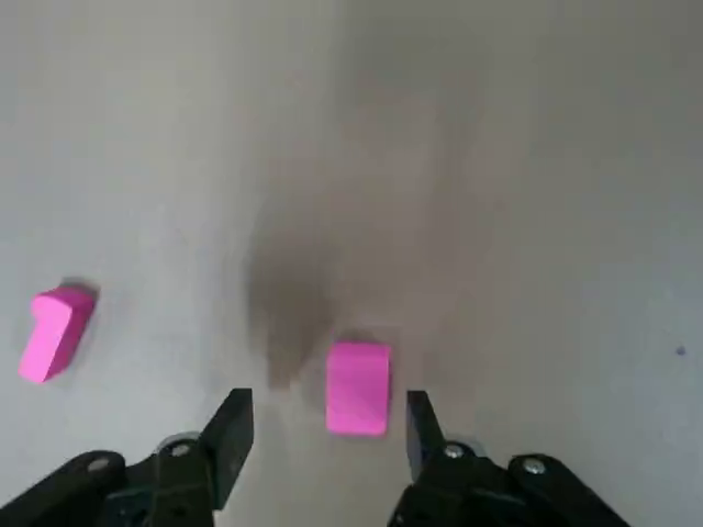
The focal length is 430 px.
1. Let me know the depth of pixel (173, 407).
roughly 177 mm
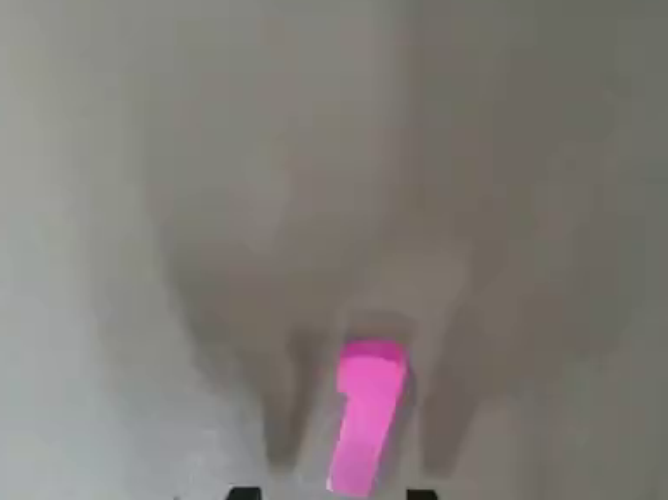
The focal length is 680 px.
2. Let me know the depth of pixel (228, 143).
roughly 156 mm
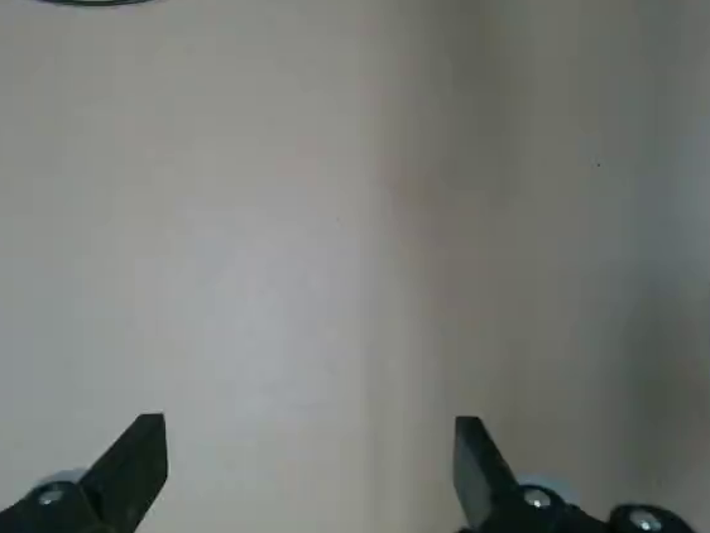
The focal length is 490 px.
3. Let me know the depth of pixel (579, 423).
roughly 601 mm
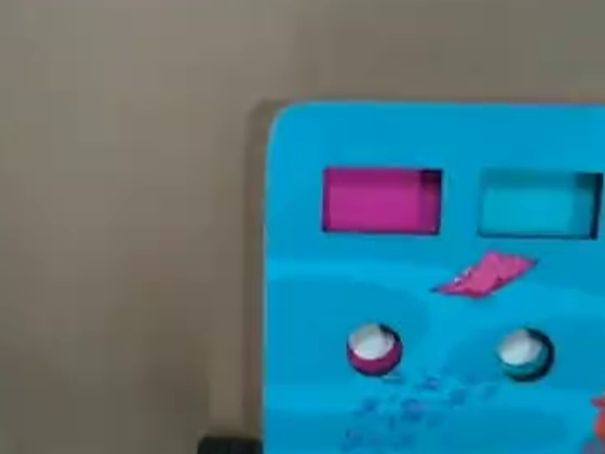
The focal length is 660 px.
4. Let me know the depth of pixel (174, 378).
roughly 152 mm
